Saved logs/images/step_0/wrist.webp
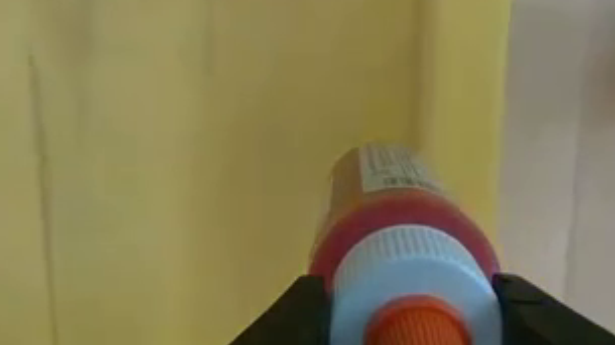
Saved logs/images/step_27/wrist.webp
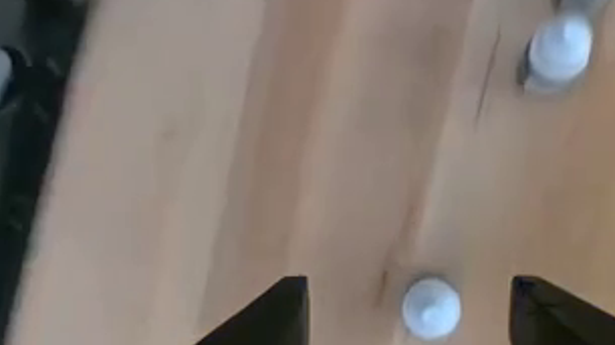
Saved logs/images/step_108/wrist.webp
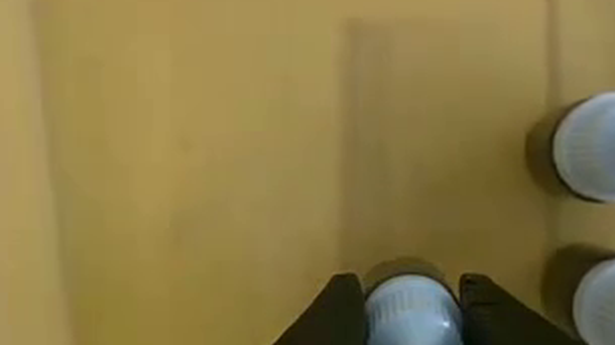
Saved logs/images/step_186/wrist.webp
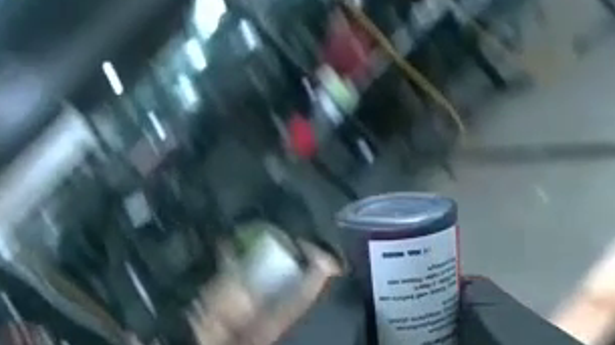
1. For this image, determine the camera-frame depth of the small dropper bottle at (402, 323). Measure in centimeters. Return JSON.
{"answer_cm": 9.6}
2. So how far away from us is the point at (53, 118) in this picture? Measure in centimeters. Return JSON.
{"answer_cm": 403.8}
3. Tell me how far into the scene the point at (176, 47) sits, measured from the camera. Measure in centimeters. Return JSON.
{"answer_cm": 414.6}
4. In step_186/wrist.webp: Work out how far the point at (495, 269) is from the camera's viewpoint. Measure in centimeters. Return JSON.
{"answer_cm": 289.4}
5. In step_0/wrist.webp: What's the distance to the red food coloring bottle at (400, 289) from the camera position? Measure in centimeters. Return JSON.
{"answer_cm": 9.4}
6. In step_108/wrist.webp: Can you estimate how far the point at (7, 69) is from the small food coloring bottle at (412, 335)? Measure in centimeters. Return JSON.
{"answer_cm": 11.1}
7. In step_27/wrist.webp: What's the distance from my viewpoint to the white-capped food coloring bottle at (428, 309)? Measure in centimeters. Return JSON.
{"answer_cm": 20.1}
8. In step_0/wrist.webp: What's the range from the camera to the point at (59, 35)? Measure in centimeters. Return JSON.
{"answer_cm": 21.2}
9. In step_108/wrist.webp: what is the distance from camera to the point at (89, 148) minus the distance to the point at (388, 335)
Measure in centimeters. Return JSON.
{"answer_cm": 5.6}
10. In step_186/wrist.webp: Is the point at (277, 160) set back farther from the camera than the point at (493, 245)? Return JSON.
{"answer": true}
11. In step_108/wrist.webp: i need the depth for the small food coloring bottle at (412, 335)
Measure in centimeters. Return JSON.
{"answer_cm": 9.1}
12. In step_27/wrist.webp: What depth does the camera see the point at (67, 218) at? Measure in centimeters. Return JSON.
{"answer_cm": 25.5}
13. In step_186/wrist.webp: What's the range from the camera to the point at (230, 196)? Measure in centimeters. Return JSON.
{"answer_cm": 398.8}
